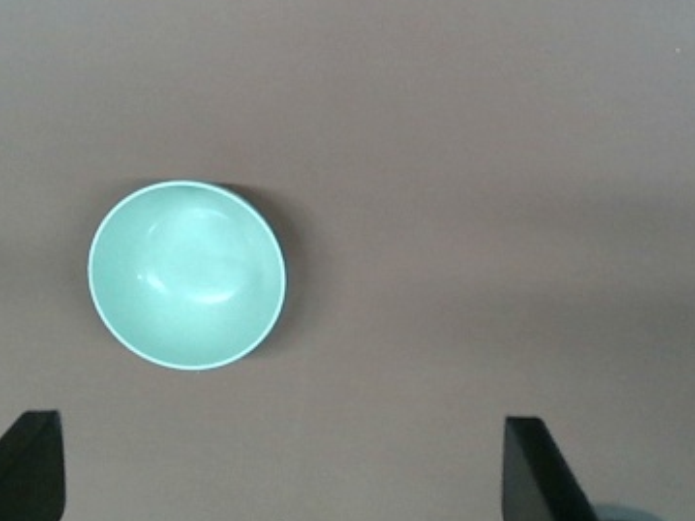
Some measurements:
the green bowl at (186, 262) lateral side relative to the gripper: left
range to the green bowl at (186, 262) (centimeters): 55.8
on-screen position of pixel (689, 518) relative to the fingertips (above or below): below
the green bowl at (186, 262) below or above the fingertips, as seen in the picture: above
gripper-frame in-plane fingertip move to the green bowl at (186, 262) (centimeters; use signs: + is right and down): (-9.9, 6.2)
